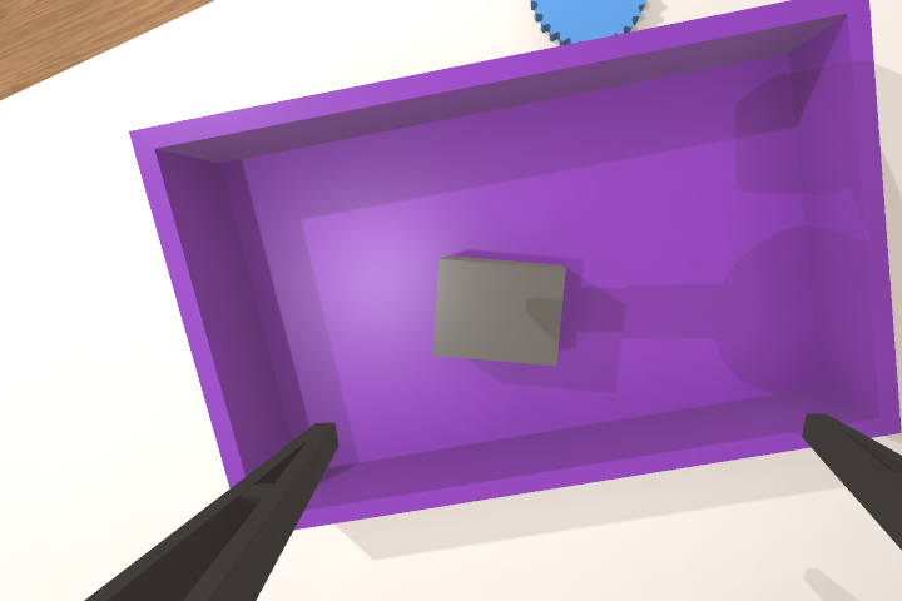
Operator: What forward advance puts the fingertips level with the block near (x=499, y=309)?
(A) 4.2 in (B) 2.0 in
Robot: A
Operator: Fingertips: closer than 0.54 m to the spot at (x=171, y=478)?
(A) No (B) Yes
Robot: B
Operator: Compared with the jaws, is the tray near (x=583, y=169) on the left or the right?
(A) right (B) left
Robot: A
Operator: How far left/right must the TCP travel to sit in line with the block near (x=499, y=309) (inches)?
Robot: left by 0.7 in
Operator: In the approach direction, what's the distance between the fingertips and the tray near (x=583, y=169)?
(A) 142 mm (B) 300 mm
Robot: A
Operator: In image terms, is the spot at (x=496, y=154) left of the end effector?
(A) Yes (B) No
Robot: A
